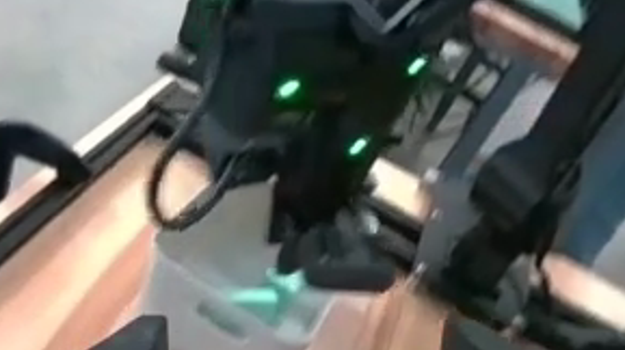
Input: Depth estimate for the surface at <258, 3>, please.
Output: 0.339 m
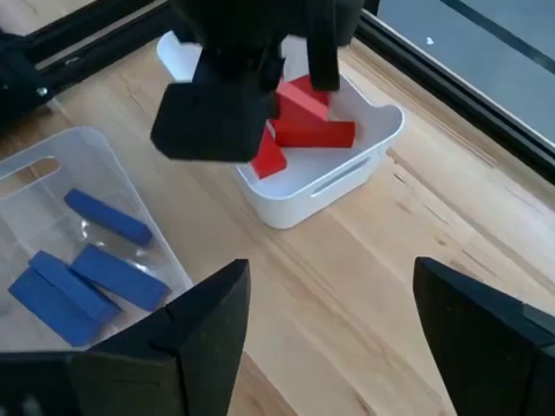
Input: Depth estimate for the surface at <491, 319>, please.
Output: 0.067 m
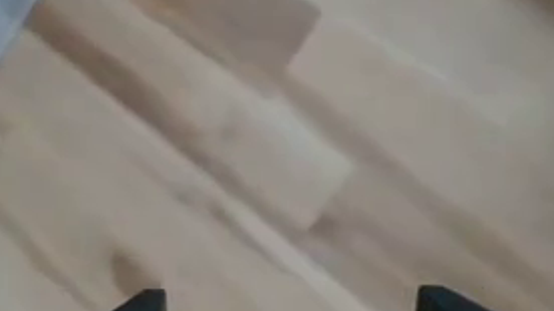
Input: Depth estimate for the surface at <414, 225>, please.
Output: 0.263 m
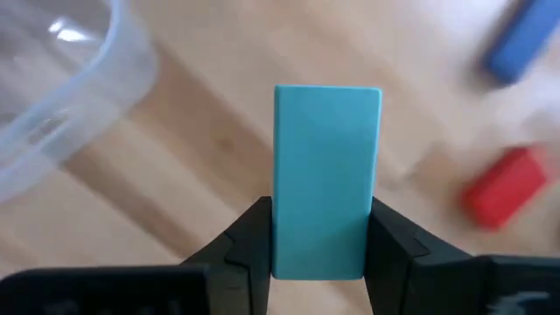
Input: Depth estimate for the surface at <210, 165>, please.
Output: 0.169 m
